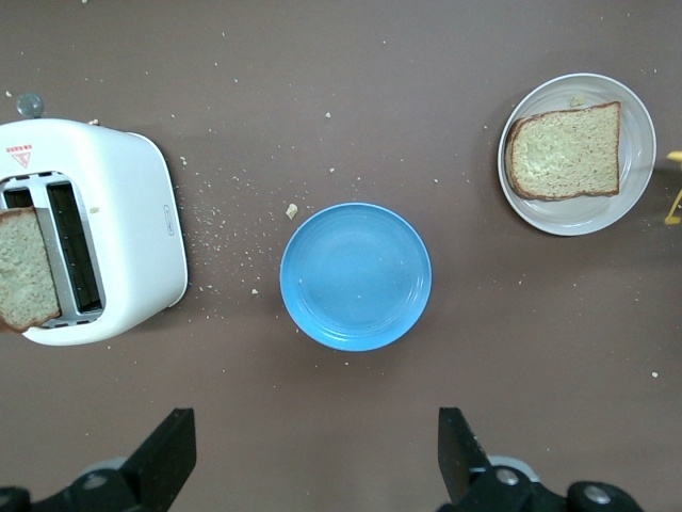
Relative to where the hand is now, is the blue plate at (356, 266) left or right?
Confirmed: right.
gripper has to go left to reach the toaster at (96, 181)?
yes
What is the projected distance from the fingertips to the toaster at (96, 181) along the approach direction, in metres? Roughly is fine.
0.23 m in the pointing direction.
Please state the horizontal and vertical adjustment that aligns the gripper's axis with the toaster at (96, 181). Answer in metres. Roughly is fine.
It's 0.22 m left and 0.12 m up in the gripper's frame.
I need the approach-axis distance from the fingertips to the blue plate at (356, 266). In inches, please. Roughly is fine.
16 in in the pointing direction.
